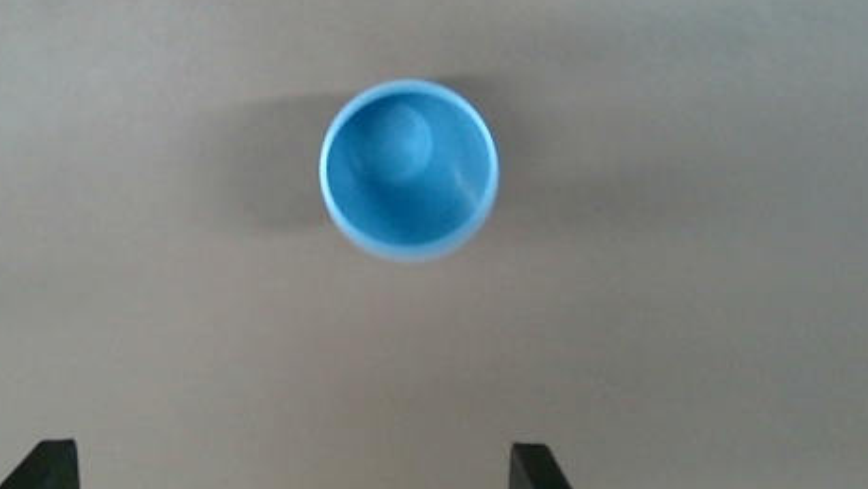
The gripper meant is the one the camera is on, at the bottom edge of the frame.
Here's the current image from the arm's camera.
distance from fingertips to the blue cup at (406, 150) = 272 mm
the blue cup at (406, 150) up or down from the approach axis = up
